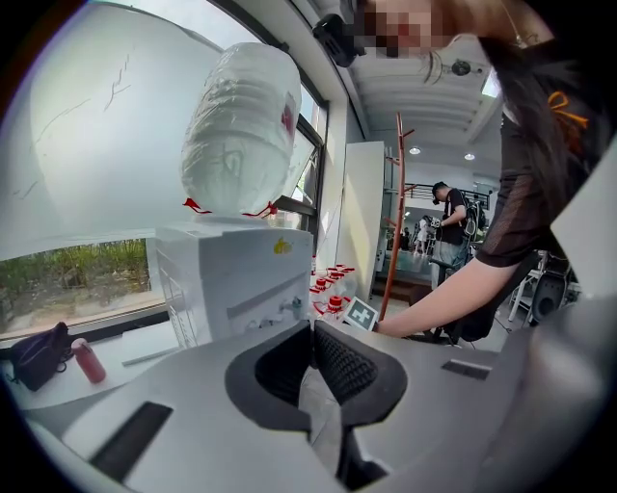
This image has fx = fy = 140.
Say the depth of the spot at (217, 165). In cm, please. 20.1
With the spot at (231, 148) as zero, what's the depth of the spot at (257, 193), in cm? 6.8
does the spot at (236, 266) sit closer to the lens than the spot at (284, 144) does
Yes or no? yes
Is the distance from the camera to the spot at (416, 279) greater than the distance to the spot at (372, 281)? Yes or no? yes
